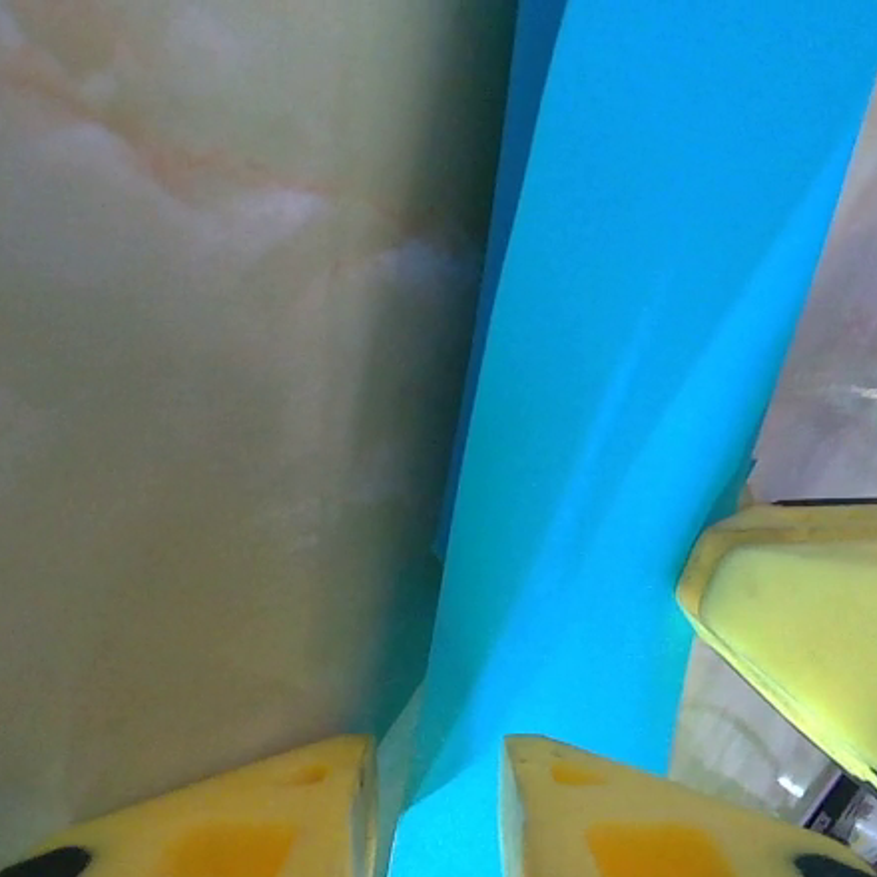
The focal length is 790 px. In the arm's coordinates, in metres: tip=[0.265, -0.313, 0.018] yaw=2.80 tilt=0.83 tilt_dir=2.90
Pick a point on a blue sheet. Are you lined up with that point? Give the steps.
Blue sheet: pixel (696, 128)
Where the gripper would land if lowered vertically: (413, 706)
Gap right in the image ≈ 0.046 m
Gap up in the image ≈ 0.066 m
Image right, in the arm's axes = (cos(yaw), sin(yaw)) = (cos(2.80), sin(2.80)) = (-0.942, 0.335)
Image up, in the arm's axes = (-sin(yaw), cos(yaw)) = (-0.335, -0.942)
Move = gap right × image right + gap up × image up = 0.046 × (-0.942, 0.335) + 0.066 × (-0.335, -0.942) = (-0.065, -0.047) m
Target = tip + move = (0.265, -0.313) + (-0.065, -0.047) = (0.200, -0.360) m
Length of the move = √((-0.065)² + (-0.047)²) = 0.080 m
Lined up (within 0.02 m)? 0.080 ≥ 0.02, so no
